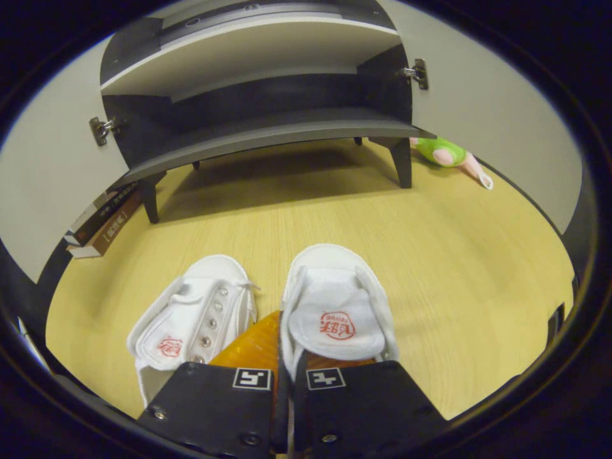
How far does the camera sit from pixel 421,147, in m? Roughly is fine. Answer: 0.38m
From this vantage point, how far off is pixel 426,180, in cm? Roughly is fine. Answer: 33cm
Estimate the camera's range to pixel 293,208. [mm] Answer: 295mm
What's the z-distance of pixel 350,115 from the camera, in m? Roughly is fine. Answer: 0.29m
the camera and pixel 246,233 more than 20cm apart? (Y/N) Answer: Y
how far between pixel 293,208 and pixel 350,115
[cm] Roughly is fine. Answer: 21cm
